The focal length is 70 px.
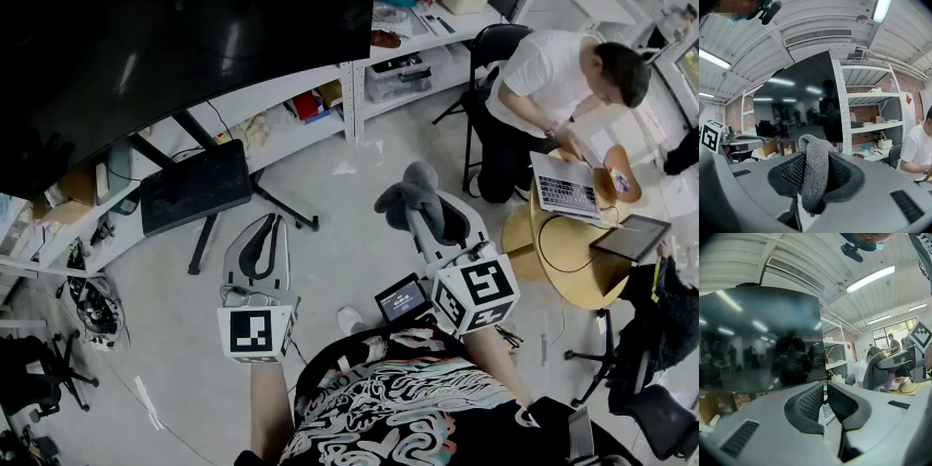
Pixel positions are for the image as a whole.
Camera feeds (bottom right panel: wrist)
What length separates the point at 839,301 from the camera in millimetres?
2047

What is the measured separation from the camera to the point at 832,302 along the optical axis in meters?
1.950

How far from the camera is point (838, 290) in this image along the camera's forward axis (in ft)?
5.483

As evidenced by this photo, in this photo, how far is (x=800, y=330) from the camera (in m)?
0.490

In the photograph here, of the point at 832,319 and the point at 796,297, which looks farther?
the point at 832,319

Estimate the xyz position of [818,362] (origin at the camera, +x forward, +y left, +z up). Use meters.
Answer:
(0.529, -0.025, -0.098)

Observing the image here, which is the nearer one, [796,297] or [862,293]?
[796,297]

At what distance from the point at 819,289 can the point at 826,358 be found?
1.631 metres

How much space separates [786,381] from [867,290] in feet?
9.862

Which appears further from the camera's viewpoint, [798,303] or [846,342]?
[846,342]

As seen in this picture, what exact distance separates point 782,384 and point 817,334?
436 millimetres

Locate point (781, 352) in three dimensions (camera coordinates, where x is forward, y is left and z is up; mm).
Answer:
(420, 218, -22)

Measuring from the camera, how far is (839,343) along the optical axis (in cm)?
145.0

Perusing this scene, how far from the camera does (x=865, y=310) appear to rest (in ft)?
7.915

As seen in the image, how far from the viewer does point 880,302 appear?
5.875 feet

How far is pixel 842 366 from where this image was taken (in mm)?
1616

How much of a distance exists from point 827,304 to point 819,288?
88.1cm
